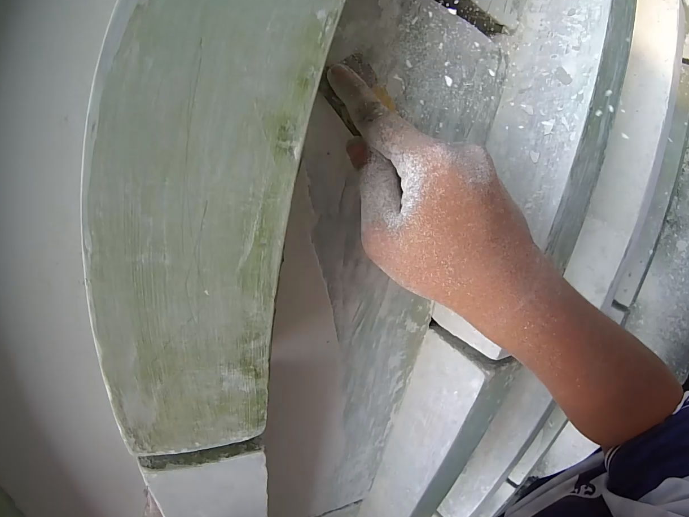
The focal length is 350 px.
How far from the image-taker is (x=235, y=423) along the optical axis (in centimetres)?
15.0

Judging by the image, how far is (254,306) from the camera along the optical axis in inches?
5.31

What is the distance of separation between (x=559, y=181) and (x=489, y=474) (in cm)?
60.2

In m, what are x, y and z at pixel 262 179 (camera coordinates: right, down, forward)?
(-0.029, -0.027, 0.116)

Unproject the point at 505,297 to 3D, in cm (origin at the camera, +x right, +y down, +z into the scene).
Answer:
(8.0, 1.9, 16.0)

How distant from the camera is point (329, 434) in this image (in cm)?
32.7

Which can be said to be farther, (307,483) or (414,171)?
(307,483)

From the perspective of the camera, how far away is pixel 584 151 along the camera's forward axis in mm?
216

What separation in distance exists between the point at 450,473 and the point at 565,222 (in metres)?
0.31

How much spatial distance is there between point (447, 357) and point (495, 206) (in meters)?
0.20

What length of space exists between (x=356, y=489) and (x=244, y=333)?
40.4 cm

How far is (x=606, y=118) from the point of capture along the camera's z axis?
0.715 feet

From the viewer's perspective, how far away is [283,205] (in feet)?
0.41

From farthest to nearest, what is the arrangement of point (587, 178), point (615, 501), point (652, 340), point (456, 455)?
point (652, 340)
point (456, 455)
point (587, 178)
point (615, 501)

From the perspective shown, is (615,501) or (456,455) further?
(456,455)

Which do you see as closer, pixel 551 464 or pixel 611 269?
pixel 611 269

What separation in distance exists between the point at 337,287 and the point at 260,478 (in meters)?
0.15

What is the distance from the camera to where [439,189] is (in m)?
0.15

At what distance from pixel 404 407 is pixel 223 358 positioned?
29.0 centimetres

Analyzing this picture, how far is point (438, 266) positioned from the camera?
0.16 metres

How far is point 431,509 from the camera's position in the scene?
1.319 ft

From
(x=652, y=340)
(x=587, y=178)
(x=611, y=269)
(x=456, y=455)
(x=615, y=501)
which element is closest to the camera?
(x=615, y=501)

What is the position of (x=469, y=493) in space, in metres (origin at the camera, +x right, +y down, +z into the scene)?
(0.247, 0.509, 0.585)
